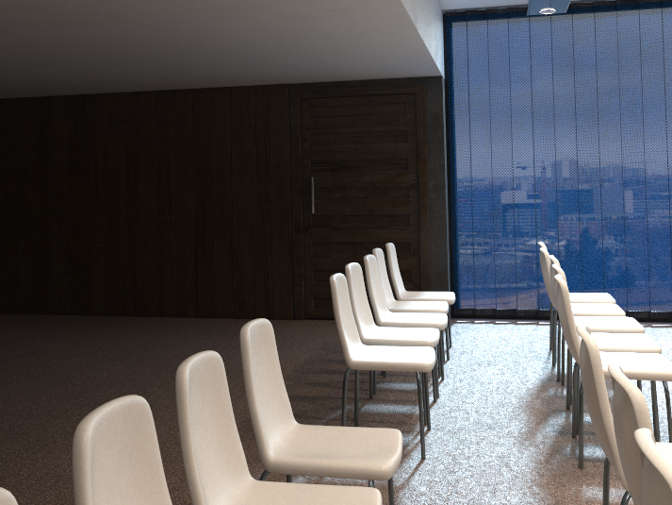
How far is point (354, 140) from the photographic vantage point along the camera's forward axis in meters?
8.47

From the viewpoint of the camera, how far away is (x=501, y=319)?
28.2 ft

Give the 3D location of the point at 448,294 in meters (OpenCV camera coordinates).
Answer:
(0.92, 0.34, 7.00)

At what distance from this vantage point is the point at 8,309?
933 cm

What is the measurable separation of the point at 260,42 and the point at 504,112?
3266 millimetres

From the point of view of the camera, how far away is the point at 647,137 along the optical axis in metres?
8.09

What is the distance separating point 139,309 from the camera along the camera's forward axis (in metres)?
9.02

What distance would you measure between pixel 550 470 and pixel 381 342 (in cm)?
123

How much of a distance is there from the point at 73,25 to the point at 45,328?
411cm

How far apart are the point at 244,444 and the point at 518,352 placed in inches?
122

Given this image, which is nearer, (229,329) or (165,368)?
(165,368)

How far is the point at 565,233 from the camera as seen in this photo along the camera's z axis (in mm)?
8330

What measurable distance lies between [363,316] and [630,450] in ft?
10.6

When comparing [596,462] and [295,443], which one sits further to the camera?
[596,462]

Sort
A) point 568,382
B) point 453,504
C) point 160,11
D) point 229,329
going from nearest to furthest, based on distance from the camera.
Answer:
point 453,504
point 160,11
point 568,382
point 229,329

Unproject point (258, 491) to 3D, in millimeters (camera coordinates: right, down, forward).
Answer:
(-239, 720, 2613)

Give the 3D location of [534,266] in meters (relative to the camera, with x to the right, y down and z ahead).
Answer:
(1.97, 0.13, 8.44)

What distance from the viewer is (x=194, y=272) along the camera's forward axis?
29.1 ft

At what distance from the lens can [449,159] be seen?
8586mm

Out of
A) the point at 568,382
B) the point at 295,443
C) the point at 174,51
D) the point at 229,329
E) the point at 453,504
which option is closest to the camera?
the point at 295,443

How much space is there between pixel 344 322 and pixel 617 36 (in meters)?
4.96

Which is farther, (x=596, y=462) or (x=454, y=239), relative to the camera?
(x=454, y=239)

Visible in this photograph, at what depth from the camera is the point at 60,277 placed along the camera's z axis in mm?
9173
